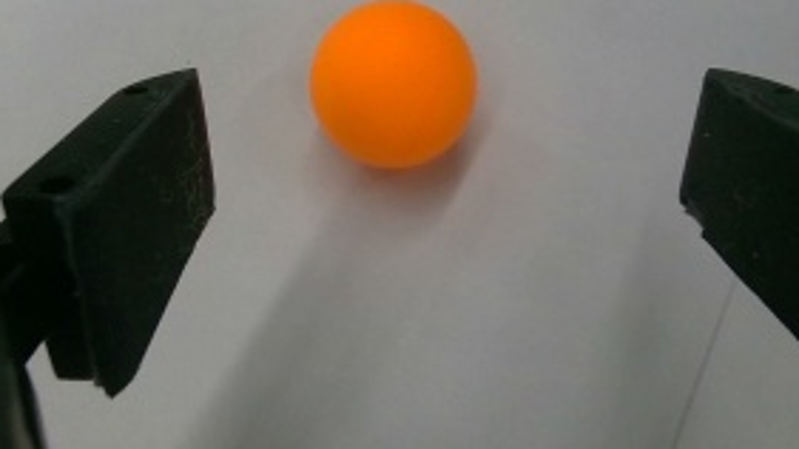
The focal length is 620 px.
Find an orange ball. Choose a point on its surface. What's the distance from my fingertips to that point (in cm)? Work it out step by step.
Where the fingertips would meet: at (436, 132), depth ≈ 10.8 cm
Orange ball: at (393, 66), depth ≈ 13.1 cm
Ahead = object depth - fingertip depth = 13.1 - 10.8 = 2.3 cm
Right of the fingertips ≈ -0.8 cm
Down from the fingertips ≈ -1.5 cm
Straight-line distance = √(ahead² + right² + down²) = √(2.3² + (-0.8)² + (-1.5)²) = 2.9 cm
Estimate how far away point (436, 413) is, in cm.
13.8
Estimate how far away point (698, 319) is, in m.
0.152
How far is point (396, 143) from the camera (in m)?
0.137
